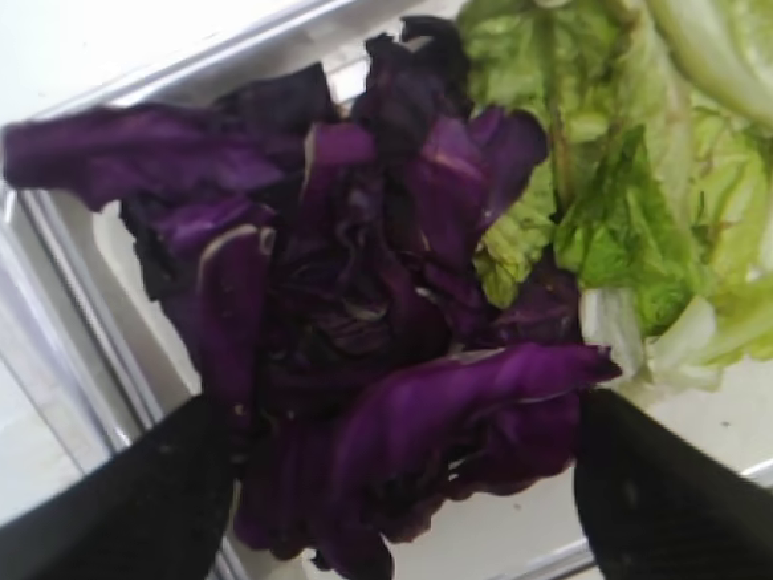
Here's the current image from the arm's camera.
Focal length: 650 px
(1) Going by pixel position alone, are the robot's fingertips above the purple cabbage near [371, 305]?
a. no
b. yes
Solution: a
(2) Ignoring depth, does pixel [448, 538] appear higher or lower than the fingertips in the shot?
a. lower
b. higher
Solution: a
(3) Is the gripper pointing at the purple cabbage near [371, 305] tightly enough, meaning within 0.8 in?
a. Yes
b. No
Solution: a
